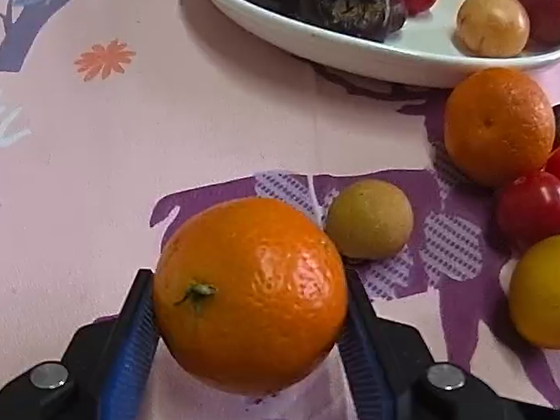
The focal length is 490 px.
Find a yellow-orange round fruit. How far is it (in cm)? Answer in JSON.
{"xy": [250, 283], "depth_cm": 9.3}
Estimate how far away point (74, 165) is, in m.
0.195
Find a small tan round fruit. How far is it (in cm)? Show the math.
Location: (370, 218)
Edges: (326, 219), (414, 219)
Apparent span = 414 − 326 = 88 px
Real span ≈ 2.9 cm
Depth = focal length × real span ÷ apparent span = 490 × 2.9 ÷ 88 = 16.1 cm
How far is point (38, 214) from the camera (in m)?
0.177
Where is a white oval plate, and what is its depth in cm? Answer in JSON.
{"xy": [423, 55], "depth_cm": 18.5}
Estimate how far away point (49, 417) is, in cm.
6.7
